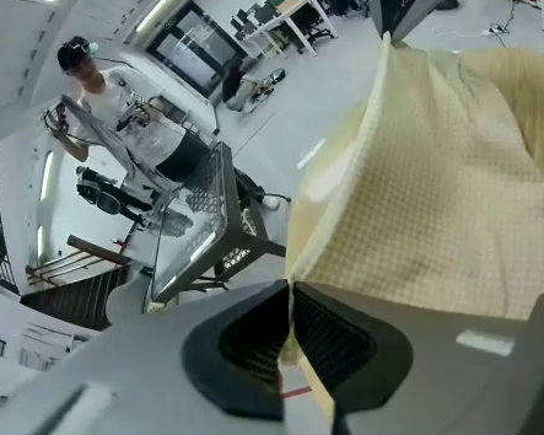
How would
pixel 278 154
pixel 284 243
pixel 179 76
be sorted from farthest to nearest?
pixel 179 76, pixel 278 154, pixel 284 243

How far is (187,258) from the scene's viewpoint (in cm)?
66.8

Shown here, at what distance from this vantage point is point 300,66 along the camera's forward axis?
2.258 meters

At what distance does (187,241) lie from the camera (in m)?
0.728

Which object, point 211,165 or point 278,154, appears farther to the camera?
point 278,154

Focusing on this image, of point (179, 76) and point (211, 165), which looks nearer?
point (211, 165)

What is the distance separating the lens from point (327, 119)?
1.474m

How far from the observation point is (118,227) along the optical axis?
432.7 centimetres

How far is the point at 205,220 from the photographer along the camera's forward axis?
0.680 metres

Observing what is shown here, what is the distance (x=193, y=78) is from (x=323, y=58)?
4404mm

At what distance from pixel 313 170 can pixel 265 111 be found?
2.477m

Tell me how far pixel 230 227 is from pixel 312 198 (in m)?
0.326

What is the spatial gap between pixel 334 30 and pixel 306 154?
91.72 inches

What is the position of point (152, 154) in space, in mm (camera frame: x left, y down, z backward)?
(699, -346, -941)

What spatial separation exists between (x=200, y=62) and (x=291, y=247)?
6.297 meters

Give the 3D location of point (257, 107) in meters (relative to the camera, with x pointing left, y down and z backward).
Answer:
(0.261, -1.748, -2.632)

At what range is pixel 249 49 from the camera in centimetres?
392.8

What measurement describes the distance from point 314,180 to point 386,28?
0.260 m

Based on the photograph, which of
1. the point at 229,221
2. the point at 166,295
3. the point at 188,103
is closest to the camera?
the point at 229,221

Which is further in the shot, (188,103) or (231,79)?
(188,103)

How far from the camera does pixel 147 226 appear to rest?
331.8 centimetres

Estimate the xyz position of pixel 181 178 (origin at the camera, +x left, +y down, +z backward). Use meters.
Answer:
(0.577, -0.232, -1.097)

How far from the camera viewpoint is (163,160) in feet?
3.207
